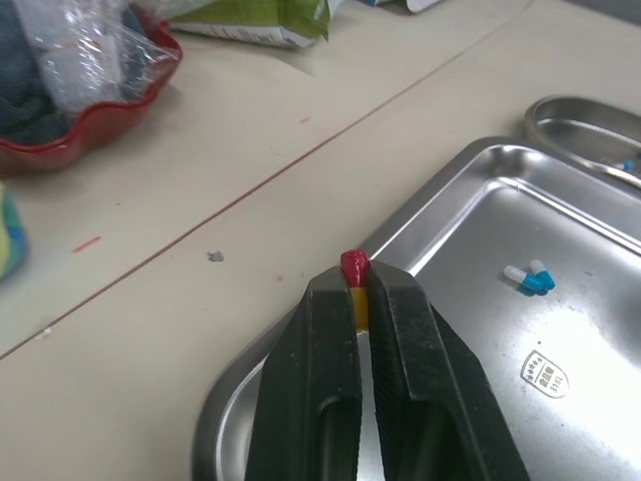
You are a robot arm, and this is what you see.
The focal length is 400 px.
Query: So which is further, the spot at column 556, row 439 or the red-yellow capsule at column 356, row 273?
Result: The spot at column 556, row 439 is further away.
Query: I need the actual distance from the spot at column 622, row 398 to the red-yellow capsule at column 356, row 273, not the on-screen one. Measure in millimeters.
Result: approx 181 millimeters
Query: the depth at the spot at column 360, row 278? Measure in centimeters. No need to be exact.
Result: Roughly 10 centimeters.
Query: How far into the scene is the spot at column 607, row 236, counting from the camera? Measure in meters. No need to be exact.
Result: The depth is 0.26 meters.
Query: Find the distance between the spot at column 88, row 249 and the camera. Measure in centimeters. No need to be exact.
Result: Somewhere near 22 centimeters.
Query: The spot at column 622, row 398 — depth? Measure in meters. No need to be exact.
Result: 0.19 meters.
